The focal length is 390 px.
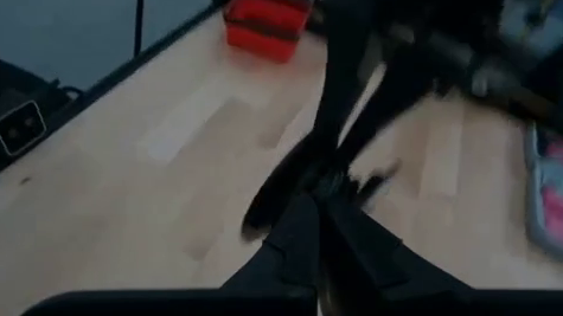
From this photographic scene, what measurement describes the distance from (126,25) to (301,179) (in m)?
1.863

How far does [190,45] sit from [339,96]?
42.1cm

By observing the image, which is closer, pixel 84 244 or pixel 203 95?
pixel 84 244

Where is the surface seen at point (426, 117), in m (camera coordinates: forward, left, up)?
(0.549, -0.207, 0.058)

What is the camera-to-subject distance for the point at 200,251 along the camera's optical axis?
0.343 meters

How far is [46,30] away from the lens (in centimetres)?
161.8

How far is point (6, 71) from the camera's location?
0.594 metres

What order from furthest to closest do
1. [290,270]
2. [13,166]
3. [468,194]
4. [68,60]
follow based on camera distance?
1. [68,60]
2. [468,194]
3. [13,166]
4. [290,270]

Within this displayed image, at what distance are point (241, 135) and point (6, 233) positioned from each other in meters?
0.237

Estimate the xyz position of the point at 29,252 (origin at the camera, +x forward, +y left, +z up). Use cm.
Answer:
(31.0, 20.1, -7.5)

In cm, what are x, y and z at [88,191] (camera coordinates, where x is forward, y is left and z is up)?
(35.7, 17.8, -3.0)

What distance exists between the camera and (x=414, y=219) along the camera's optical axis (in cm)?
42.1

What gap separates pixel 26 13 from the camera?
1.663 m

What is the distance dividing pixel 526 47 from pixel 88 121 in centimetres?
40.0

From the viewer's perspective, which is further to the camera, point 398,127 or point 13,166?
point 398,127

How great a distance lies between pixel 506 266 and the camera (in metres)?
0.406

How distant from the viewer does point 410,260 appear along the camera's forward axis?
2.69 inches

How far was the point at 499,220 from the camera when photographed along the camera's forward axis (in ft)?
1.469

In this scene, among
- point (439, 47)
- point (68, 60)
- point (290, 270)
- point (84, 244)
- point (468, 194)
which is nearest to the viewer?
point (290, 270)

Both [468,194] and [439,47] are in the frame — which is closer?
[439,47]

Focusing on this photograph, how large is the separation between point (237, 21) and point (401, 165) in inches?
11.48

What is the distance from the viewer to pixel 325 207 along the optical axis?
95mm

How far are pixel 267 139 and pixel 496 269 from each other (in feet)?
0.918
